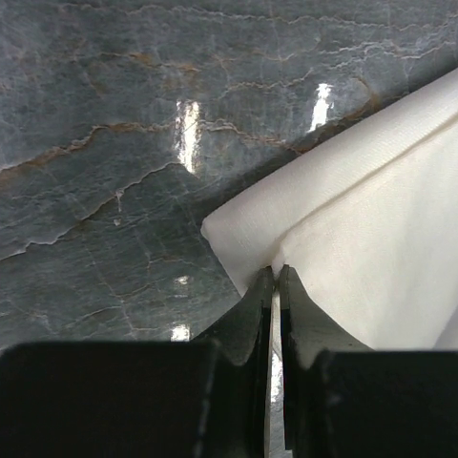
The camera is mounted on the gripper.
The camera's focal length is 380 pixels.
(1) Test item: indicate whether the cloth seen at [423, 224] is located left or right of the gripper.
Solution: right
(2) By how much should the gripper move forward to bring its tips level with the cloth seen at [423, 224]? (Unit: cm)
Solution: 4
